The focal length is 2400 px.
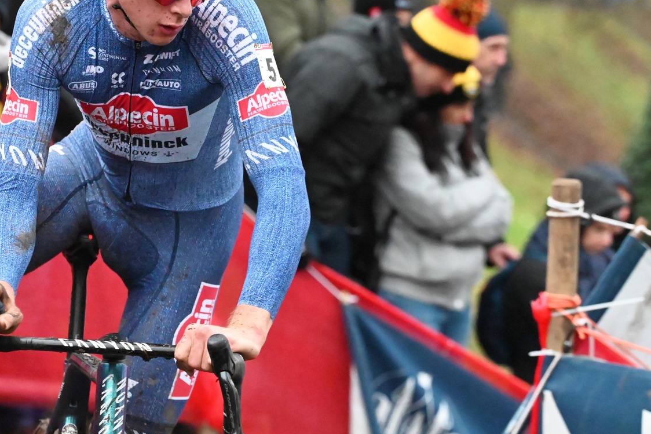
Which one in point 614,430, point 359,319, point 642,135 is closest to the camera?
point 614,430

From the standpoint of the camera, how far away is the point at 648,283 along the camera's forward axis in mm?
10280

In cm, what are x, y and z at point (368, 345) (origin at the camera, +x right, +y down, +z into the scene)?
(23, 69, 1301)

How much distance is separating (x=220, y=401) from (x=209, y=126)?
210 inches

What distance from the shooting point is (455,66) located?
12.6 meters

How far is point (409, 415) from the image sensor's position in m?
13.0

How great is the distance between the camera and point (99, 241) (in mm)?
8133

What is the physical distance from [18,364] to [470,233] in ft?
8.83

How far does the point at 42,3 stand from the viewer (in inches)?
289

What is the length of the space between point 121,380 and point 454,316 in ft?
21.8

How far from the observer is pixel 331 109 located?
485 inches

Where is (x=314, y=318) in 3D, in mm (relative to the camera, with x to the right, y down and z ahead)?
(-61, 550, 13041)

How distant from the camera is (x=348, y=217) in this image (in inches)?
524

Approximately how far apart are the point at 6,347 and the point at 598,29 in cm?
4659

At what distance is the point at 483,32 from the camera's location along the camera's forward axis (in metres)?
15.1

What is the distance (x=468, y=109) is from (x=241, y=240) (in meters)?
1.50

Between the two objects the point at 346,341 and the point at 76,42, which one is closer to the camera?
the point at 76,42

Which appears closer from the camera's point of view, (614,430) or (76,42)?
(76,42)

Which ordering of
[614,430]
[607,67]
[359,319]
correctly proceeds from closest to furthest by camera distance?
1. [614,430]
2. [359,319]
3. [607,67]

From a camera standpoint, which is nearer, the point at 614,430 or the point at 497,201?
the point at 614,430

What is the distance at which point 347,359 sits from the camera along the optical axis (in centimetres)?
1315

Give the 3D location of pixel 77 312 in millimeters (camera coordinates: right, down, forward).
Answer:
(-779, 298, 7520)

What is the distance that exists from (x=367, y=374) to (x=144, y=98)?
221 inches
